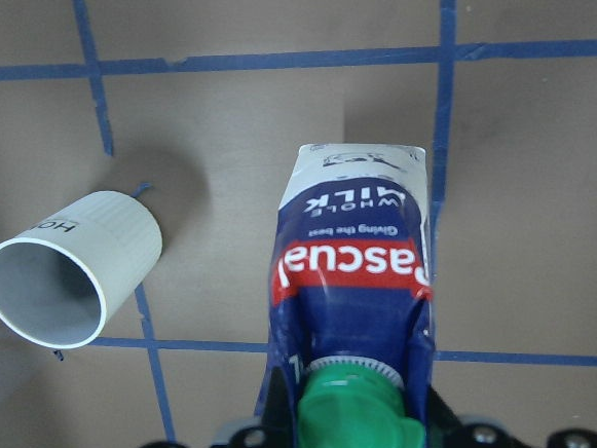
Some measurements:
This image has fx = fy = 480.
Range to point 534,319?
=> ~37.0 cm
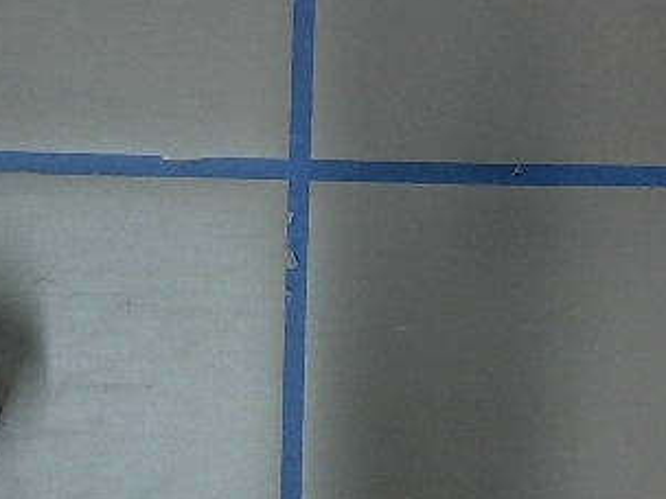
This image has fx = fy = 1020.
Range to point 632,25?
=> ~46.7 cm
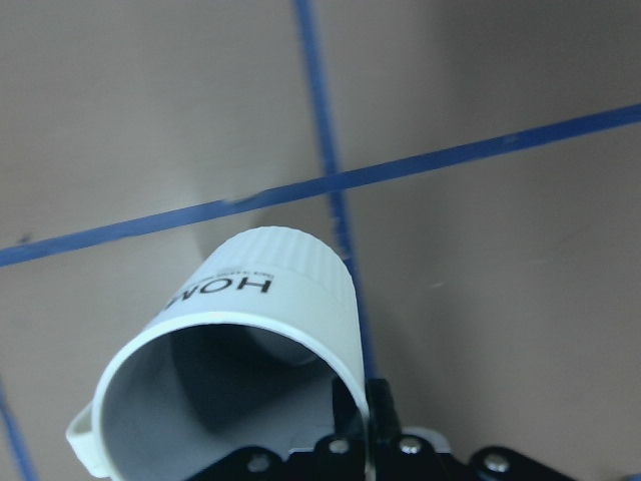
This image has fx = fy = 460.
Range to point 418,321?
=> ~28.7 cm
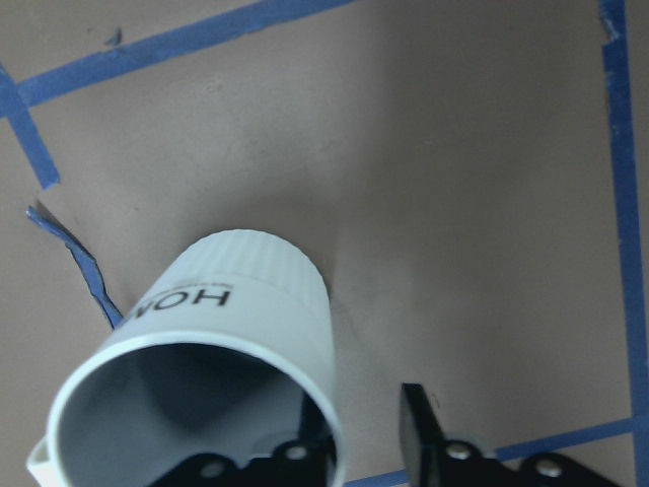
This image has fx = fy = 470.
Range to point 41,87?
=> ~19.0 cm
